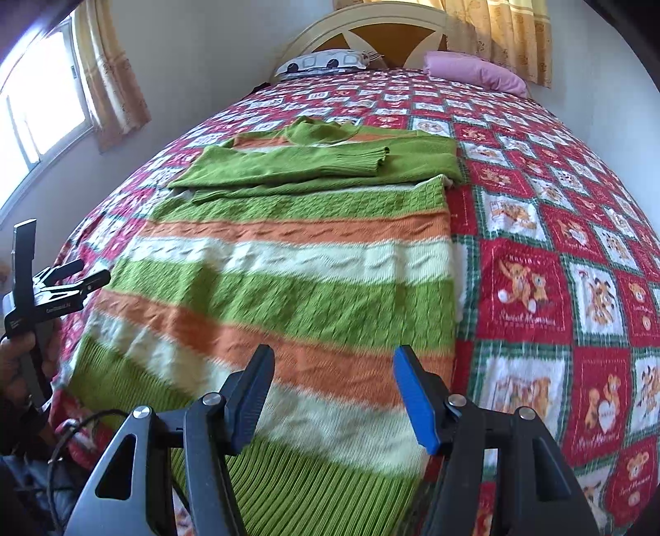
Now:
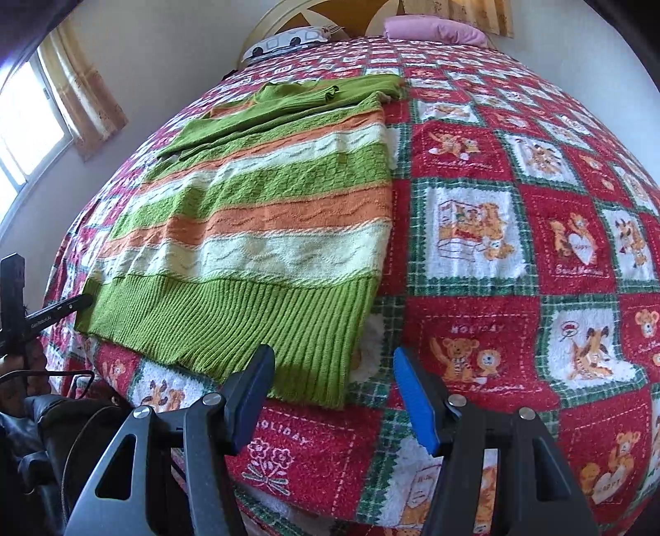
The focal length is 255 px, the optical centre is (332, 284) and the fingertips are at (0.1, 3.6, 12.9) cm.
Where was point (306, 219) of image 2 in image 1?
[351, 384]
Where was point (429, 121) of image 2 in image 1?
[499, 240]
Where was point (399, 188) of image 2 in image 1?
[461, 355]
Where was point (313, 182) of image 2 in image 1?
[361, 326]
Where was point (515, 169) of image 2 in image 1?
[575, 323]
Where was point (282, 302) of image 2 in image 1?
[315, 478]
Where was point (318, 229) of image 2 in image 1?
[364, 403]
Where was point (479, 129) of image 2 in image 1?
[547, 254]
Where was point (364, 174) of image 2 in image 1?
[427, 333]
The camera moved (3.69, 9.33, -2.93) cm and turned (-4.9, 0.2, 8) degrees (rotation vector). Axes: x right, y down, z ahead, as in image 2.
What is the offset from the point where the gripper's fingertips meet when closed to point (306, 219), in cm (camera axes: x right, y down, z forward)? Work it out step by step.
Match in image 1: (351, 384)
Lens distortion: small
Without the rotation = (351, 384) rotated by (4.9, -0.2, -8) degrees = (361, 356)
Parallax in y = 356 - 219 = 137 px
Pixels from centre = 356 - 284 = 72 px
Depth = (focal length · move down - pixels from centre · move ahead) / parallax = (255 · 9.33 - 72 · (-2.93)) / 137 = (2379.15 - (-210.96)) / 137 = 2590.11 / 137 = 18.9 cm
Right of the camera = (x - centre x) · depth / focal length = (306 - 332) · 18.9 / 255 = -1.9 cm
Down from the camera = (y - centre y) · depth / focal length = (219 - 284) · 18.9 / 255 = -4.8 cm
Offset = (right, down, depth) - fingertips = (-1.9, -4.8, 18.9) - (0.1, 3.6, 12.9) = (-2.0, -8.4, 6.0) cm
Would closing now pinch that exact spot? no
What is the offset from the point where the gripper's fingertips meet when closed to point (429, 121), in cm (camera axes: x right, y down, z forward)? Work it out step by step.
Match in image 1: (499, 240)
Lens distortion: too large to triangulate
Estimated depth ≈ 21.0 cm
Right of the camera ≈ 10.0 cm
Down from the camera ≈ -16.8 cm
Offset = (right, down, depth) - fingertips = (10.0, -16.8, 21.0) - (0.1, 3.6, 12.9) = (9.9, -20.4, 8.1) cm
Would closing now pinch that exact spot? no
